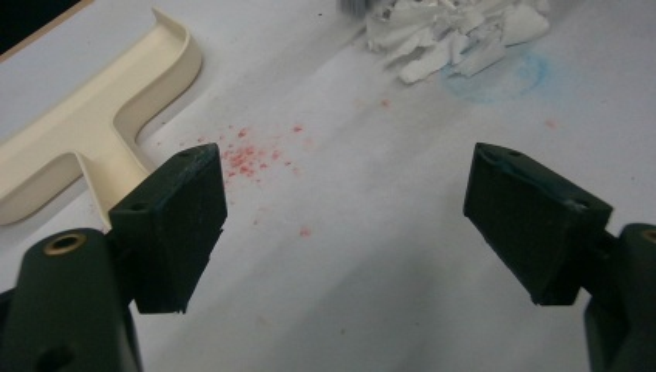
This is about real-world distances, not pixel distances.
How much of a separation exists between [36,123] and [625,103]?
0.35 metres

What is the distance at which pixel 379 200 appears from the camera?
140 millimetres

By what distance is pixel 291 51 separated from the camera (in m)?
0.21

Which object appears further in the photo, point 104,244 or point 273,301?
point 273,301

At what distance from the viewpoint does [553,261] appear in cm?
7.2

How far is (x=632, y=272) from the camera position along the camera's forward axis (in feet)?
0.20

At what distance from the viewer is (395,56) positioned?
0.18m

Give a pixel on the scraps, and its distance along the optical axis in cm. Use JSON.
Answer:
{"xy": [455, 36], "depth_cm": 16.7}

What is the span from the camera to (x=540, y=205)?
0.243 ft

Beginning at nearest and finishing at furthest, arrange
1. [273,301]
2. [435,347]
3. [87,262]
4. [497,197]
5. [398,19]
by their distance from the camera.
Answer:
[87,262] → [497,197] → [435,347] → [273,301] → [398,19]

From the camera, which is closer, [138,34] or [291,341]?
[291,341]

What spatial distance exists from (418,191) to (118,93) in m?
0.22

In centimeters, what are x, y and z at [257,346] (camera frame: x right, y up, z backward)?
(-2.6, -5.9, -12.3)

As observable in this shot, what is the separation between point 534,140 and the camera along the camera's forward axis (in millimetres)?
134

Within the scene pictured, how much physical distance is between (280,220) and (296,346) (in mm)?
51

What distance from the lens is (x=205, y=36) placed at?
0.25 m

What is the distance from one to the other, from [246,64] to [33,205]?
0.15 metres

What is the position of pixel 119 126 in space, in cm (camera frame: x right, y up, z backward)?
(-11.9, 3.4, -19.0)
